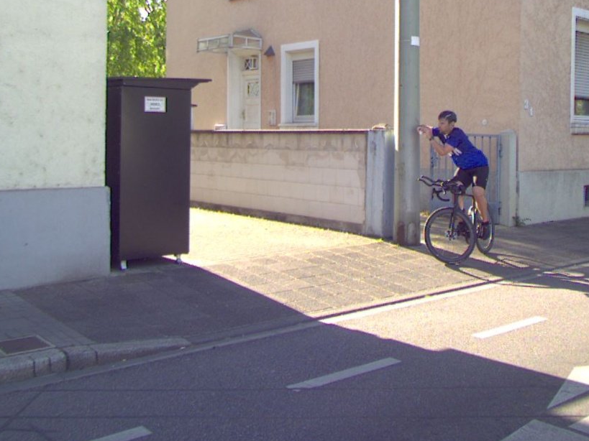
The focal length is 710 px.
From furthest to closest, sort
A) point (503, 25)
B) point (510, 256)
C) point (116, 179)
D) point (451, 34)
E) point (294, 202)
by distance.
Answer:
point (451, 34), point (503, 25), point (294, 202), point (510, 256), point (116, 179)

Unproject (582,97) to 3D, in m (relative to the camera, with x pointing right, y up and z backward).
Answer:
(5.73, 2.37, -14.17)

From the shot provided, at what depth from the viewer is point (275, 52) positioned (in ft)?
55.3

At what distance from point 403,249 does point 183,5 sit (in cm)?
1305

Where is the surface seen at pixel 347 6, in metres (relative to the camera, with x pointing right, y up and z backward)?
(1.13, 4.39, -14.89)

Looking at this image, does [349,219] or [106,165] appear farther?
[349,219]

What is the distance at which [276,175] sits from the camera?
11683mm

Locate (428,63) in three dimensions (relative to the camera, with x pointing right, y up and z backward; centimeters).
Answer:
(256, 288, -1341)

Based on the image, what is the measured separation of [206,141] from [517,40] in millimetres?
5794

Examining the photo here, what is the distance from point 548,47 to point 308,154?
4.91 m

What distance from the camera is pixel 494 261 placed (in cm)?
897

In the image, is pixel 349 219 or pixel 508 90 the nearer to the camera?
pixel 349 219

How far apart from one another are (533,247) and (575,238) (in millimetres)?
1359

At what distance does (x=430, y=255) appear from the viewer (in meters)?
8.93

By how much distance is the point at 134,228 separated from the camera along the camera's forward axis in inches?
295

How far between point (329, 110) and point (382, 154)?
19.2 feet

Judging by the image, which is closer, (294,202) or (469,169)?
(469,169)

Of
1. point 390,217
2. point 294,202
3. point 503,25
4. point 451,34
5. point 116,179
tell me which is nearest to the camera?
point 116,179

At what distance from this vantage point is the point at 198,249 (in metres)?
8.67

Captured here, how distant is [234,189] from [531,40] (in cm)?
572

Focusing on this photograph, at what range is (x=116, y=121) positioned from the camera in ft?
24.1

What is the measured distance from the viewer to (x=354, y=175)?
10.4m

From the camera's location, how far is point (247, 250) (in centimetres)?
862
